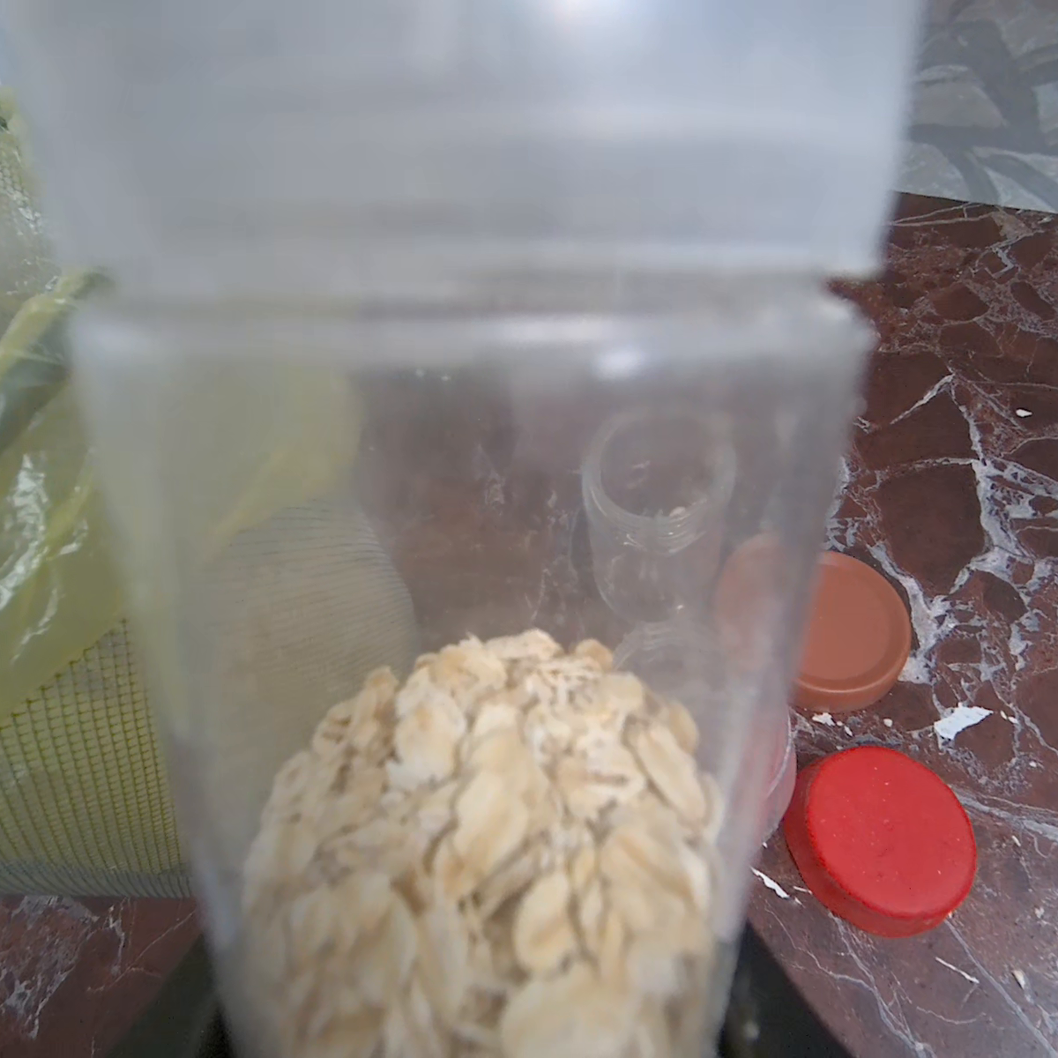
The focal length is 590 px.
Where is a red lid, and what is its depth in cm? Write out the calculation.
Position in the image: (879, 835)
Opposite edges: (804, 879), (958, 802)
Size in pixels = √((958 - 804)² + (879 - 802)²) = 172 px
Physical size ≈ 7.2 cm
Distance from the camera = focal length · physical size / size in pixels = 590 · 7.2 / 172 = 24.7 cm
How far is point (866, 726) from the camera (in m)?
0.305
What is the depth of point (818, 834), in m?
0.261
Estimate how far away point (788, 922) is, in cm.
27.0
